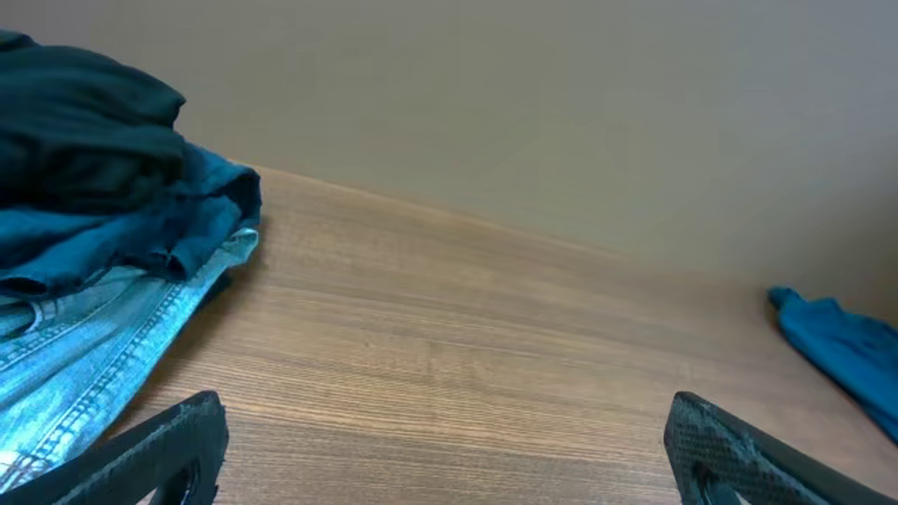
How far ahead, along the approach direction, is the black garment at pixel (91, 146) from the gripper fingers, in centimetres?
around 17.8 cm
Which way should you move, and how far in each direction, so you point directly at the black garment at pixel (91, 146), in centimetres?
19.8 cm to the left, 1.6 cm up
